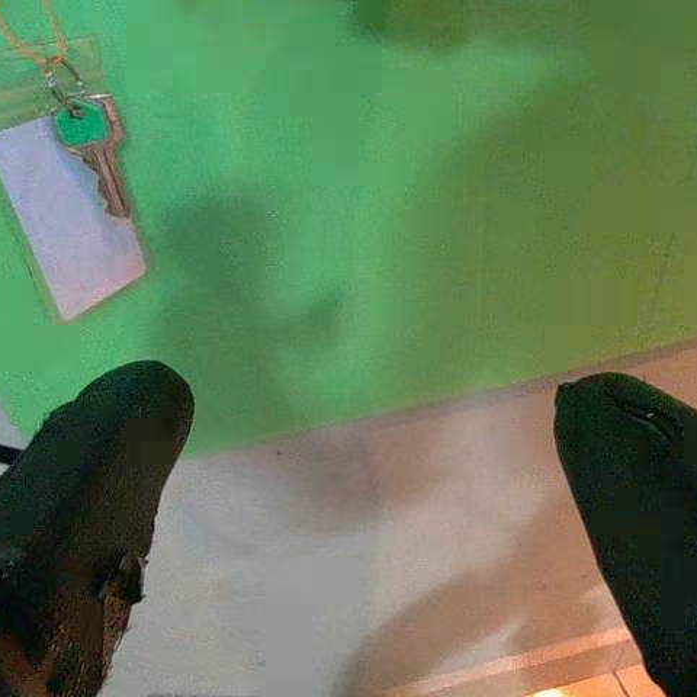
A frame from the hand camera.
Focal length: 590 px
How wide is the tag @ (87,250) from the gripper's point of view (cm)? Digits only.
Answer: 3.3
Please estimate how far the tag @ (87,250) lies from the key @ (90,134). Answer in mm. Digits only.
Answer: 47
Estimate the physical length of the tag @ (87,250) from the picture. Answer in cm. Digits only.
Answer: 7.7
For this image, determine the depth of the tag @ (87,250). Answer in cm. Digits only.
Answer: 24.8
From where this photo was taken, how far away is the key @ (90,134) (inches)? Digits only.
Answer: 9.0
